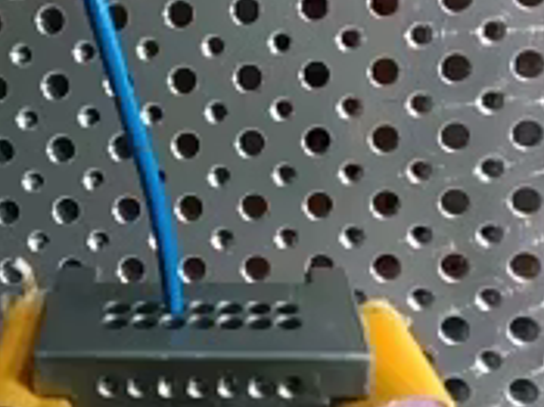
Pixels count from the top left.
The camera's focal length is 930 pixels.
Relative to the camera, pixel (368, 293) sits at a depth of 29 cm.
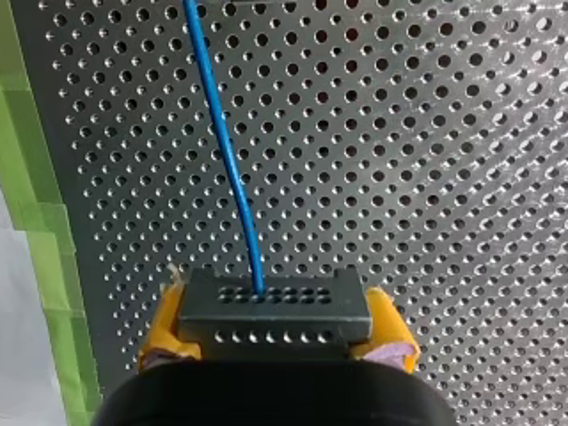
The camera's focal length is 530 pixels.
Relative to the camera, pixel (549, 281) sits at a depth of 43 cm.
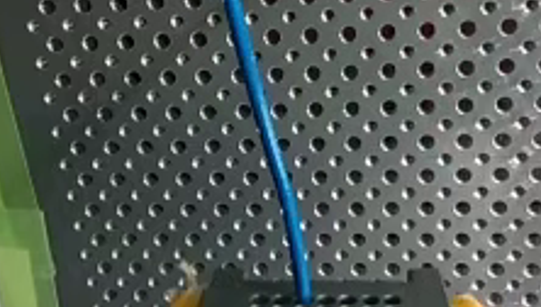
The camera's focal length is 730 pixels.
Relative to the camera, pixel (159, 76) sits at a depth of 41 cm.
